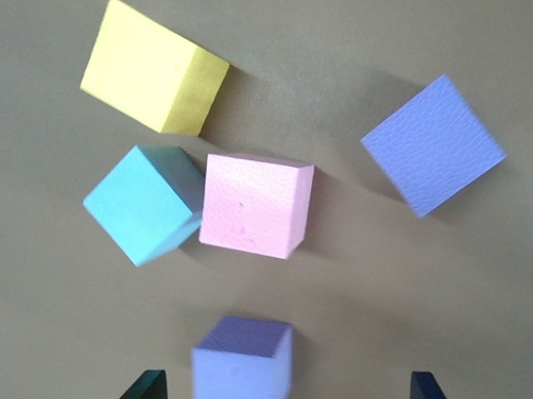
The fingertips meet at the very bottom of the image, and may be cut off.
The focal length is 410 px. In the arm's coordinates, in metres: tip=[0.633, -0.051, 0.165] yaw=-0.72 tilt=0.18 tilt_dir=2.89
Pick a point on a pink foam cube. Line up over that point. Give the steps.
Pink foam cube: at (257, 205)
Going straight down, the gripper lands at: (335, 281)
Gap right in the image ≈ -0.041 m
Gap up in the image ≈ 0.066 m
Image right, in the arm's axes = (cos(yaw), sin(yaw)) = (cos(-0.72), sin(-0.72)) = (0.752, -0.659)
Image up, in the arm's axes = (-sin(yaw), cos(yaw)) = (0.659, 0.752)
Move = gap right * image right + gap up * image up = -0.041 * (0.752, -0.659) + 0.066 * (0.659, 0.752) = (0.013, 0.077) m
New position = tip + move = (0.633, -0.051) + (0.013, 0.077) = (0.646, 0.026) m
Length of the move = sqrt(0.013^2 + 0.077^2) = 0.078 m
Lined up to begin with (within 0.02 m)? 0.078 >= 0.02, so no
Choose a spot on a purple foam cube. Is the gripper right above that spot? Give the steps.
Purple foam cube: at (241, 370)
Going straight down, the gripper lands at: (335, 281)
Gap right in the image ≈ -0.060 m
Gap up in the image ≈ -0.051 m
Image right, in the arm's axes = (cos(yaw), sin(yaw)) = (cos(-0.72), sin(-0.72)) = (0.752, -0.659)
Image up, in the arm's axes = (-sin(yaw), cos(yaw)) = (0.659, 0.752)
Move = gap right * image right + gap up * image up = -0.060 * (0.752, -0.659) + (-0.051) * (0.659, 0.752) = (-0.079, 0.001) m
New position = tip + move = (0.633, -0.051) + (-0.079, 0.001) = (0.554, -0.050) m
Length of the move = sqrt((-0.079)^2 + 0.001^2) = 0.079 m
Lined up (within 0.02 m)? 0.079 >= 0.02, so no
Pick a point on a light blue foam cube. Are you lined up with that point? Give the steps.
Light blue foam cube: at (140, 205)
Going straight down, the gripper lands at: (335, 281)
Gap right in the image ≈ -0.124 m
Gap up in the image ≈ 0.067 m
Image right, in the arm's axes = (cos(yaw), sin(yaw)) = (cos(-0.72), sin(-0.72)) = (0.752, -0.659)
Image up, in the arm's axes = (-sin(yaw), cos(yaw)) = (0.659, 0.752)
Move = gap right * image right + gap up * image up = -0.124 * (0.752, -0.659) + 0.067 * (0.659, 0.752) = (-0.049, 0.132) m
New position = tip + move = (0.633, -0.051) + (-0.049, 0.132) = (0.584, 0.081) m
Length of the move = sqrt((-0.049)^2 + 0.132^2) = 0.141 m
Lined up (within 0.02 m)? 0.141 >= 0.02, so no
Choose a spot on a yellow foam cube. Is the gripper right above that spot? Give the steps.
Yellow foam cube: at (154, 68)
Going straight down, the gripper lands at: (335, 281)
Gap right in the image ≈ -0.105 m
Gap up in the image ≈ 0.153 m
Image right, in the arm's axes = (cos(yaw), sin(yaw)) = (cos(-0.72), sin(-0.72)) = (0.752, -0.659)
Image up, in the arm's axes = (-sin(yaw), cos(yaw)) = (0.659, 0.752)
Move = gap right * image right + gap up * image up = -0.105 * (0.752, -0.659) + 0.153 * (0.659, 0.752) = (0.022, 0.184) m
New position = tip + move = (0.633, -0.051) + (0.022, 0.184) = (0.655, 0.133) m
Length of the move = sqrt(0.022^2 + 0.184^2) = 0.185 m
Lined up (within 0.02 m)? 0.185 >= 0.02, so no
